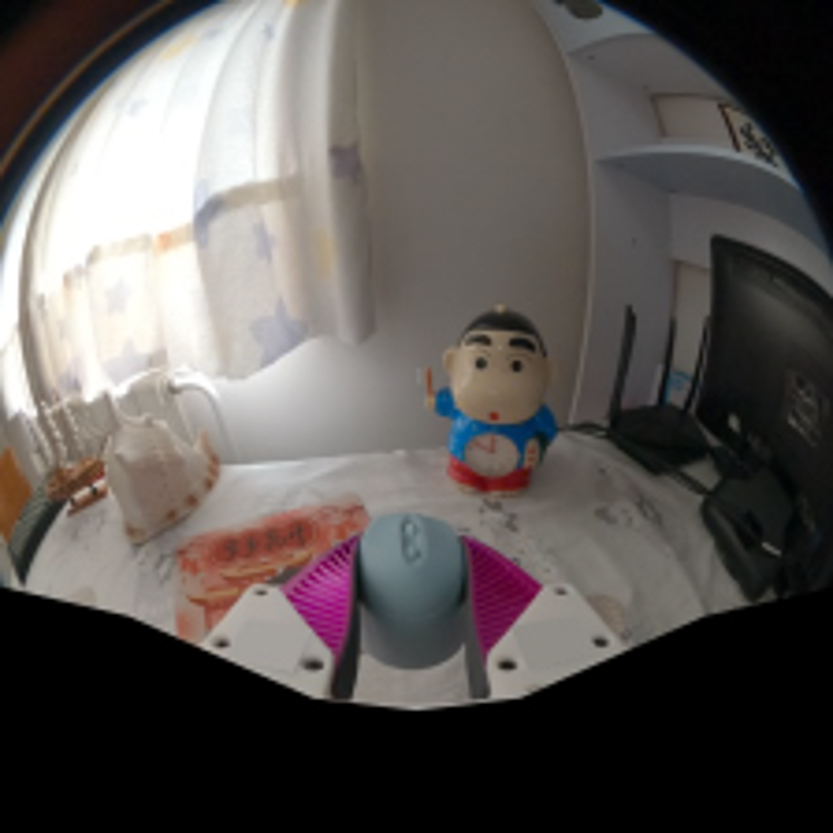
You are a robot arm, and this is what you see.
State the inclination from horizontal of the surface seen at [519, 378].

Roughly 66°.

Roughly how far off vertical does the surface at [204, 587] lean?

Roughly 89°.

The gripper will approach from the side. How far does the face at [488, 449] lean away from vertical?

Roughly 2°.

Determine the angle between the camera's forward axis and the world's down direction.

Roughly 59°.

